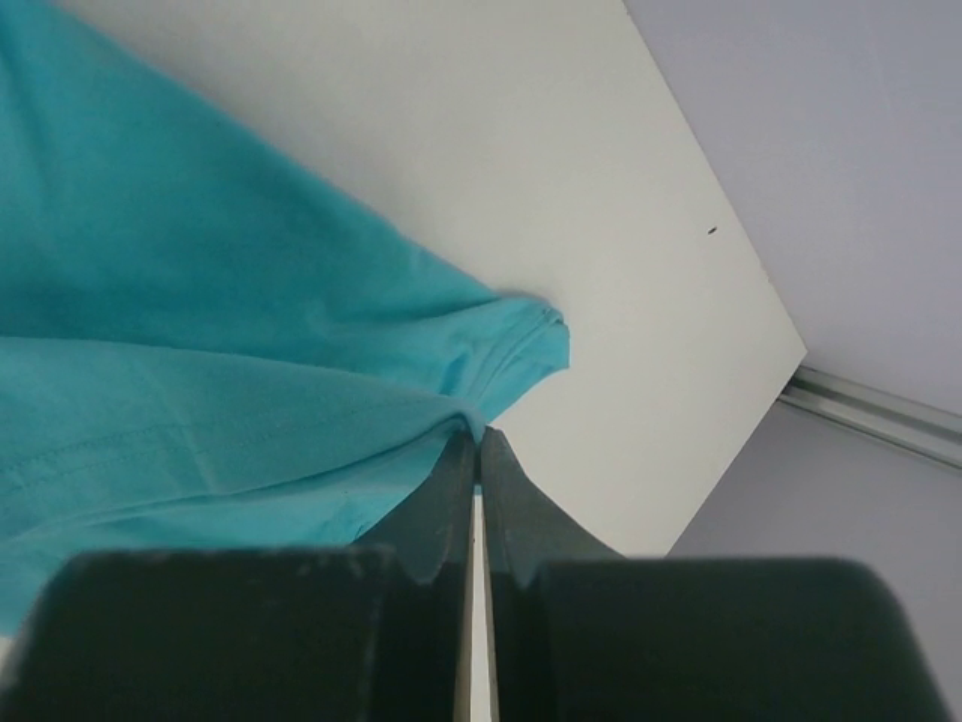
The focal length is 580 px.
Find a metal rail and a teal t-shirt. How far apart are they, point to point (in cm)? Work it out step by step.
Metal rail: at (872, 406), depth ≈ 41.1 cm
Teal t-shirt: at (196, 331), depth ≈ 22.3 cm
Offset across the image ≈ 39.3 cm
Depth offset = 41.1 - 22.3 = 18.8 cm
Distance = √(offset across the image² + depth offset²) = √(39.3² + 18.8²) = 43.6 cm
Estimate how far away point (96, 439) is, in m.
0.20
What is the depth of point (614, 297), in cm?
32.7
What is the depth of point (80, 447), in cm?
19.6
